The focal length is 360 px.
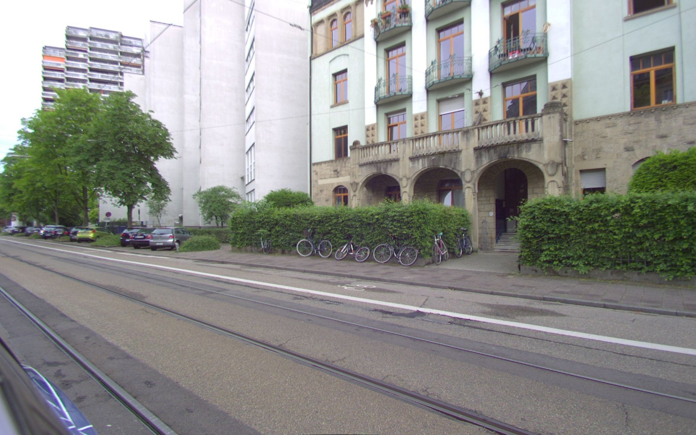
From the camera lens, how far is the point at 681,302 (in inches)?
256

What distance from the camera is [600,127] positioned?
1372 cm

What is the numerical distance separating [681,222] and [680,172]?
1529 millimetres

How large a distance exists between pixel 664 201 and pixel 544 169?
17.5 ft

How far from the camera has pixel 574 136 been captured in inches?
559

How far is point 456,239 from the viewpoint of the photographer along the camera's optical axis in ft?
44.3

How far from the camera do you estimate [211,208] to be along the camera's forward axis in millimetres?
29473

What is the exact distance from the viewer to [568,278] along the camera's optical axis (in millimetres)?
8912

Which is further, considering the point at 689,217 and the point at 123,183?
the point at 123,183

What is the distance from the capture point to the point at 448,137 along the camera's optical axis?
51.5 feet

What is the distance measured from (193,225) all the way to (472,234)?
31710mm

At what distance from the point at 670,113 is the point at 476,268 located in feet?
28.9

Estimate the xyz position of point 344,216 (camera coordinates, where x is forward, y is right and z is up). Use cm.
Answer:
(1416, 10, 0)

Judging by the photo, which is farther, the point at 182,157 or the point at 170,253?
the point at 182,157

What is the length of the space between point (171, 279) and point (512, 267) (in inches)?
396

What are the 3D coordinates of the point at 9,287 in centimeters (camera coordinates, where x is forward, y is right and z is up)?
(886, -816, -170)

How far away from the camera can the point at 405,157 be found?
55.7 ft

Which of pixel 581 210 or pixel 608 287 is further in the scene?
pixel 581 210

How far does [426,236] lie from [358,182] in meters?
7.55

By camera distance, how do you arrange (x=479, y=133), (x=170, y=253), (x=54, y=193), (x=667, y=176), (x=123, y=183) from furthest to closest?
(x=54, y=193) → (x=123, y=183) → (x=170, y=253) → (x=479, y=133) → (x=667, y=176)

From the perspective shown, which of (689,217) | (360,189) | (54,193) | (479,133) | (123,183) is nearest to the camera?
(689,217)

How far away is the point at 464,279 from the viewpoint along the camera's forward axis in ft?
31.0

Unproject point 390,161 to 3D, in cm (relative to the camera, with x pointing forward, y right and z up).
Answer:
(1748, 232, 258)
